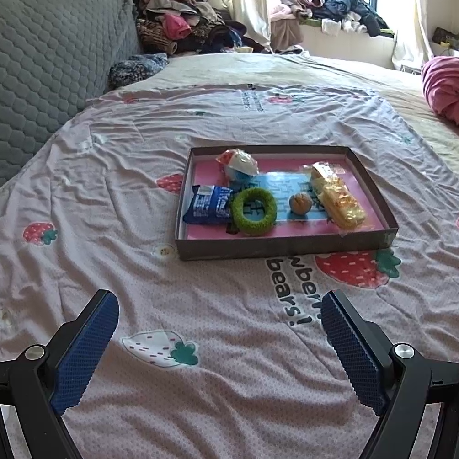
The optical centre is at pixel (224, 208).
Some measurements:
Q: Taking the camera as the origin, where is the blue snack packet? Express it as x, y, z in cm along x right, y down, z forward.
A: -1.8, -1.9, 40.5
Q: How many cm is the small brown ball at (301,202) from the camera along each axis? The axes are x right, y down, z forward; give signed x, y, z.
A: 11.2, -1.9, 39.3
